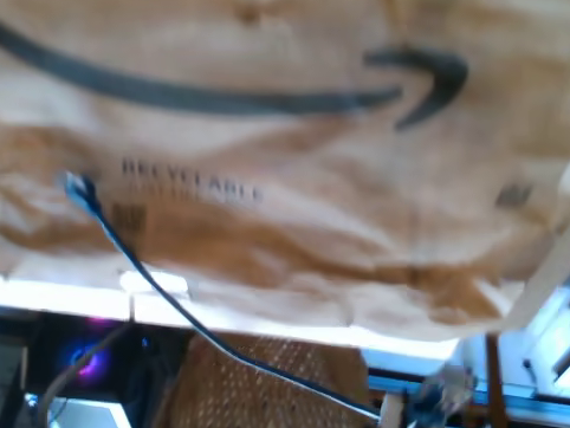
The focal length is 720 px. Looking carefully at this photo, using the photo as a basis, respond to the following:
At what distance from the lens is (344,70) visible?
372 mm

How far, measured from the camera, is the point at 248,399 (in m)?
1.43

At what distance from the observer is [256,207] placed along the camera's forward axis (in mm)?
466

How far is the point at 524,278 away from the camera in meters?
0.50

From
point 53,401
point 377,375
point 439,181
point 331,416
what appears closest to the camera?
point 439,181

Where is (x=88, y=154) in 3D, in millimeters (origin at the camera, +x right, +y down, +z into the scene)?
(-123, -37, 443)

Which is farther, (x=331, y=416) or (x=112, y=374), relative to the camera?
(x=112, y=374)

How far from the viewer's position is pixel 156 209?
1.576 feet

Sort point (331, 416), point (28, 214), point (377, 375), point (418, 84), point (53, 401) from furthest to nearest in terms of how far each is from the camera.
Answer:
point (377, 375) → point (53, 401) → point (331, 416) → point (28, 214) → point (418, 84)

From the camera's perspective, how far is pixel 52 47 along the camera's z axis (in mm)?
377

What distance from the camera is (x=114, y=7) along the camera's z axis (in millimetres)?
352

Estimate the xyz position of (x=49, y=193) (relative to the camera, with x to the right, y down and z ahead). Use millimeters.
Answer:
(-157, -14, 475)

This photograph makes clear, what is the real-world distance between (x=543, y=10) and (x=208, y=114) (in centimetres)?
18.0

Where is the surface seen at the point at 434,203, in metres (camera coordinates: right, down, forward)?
(0.091, -0.006, 0.446)

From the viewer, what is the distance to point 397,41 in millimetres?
356

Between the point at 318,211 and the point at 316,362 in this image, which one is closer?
the point at 318,211

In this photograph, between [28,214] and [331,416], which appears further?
[331,416]

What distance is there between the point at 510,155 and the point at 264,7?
6.45 inches

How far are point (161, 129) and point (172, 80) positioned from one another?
4.0 cm

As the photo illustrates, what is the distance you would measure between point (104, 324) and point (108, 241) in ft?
4.46

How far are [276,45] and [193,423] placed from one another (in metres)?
1.15

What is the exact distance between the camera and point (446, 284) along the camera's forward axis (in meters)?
0.49

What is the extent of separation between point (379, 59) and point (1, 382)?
8.009 ft
